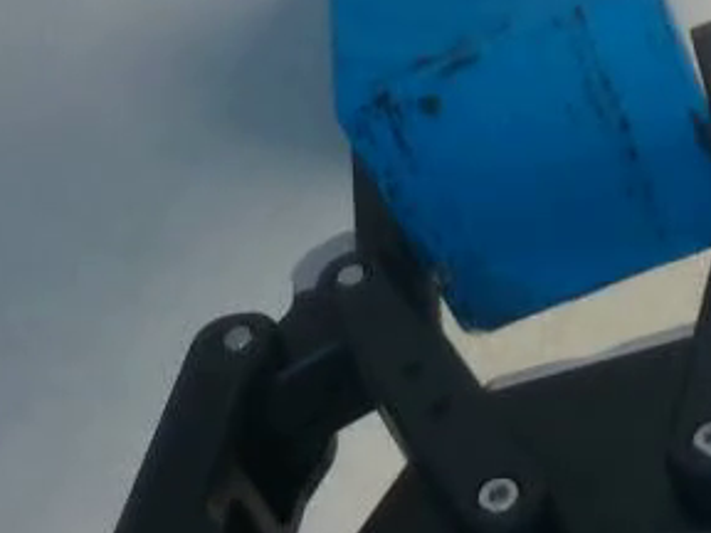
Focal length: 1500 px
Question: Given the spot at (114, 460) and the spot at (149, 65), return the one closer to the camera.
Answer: spot at (149, 65)

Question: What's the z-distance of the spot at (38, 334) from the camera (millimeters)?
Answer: 311

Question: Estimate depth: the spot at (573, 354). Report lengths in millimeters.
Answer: 317

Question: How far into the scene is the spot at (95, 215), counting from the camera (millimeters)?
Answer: 294

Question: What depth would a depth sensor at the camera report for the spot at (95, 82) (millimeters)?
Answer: 277

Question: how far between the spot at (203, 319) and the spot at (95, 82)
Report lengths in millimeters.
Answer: 58

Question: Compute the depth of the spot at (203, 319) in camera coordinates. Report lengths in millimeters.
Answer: 311

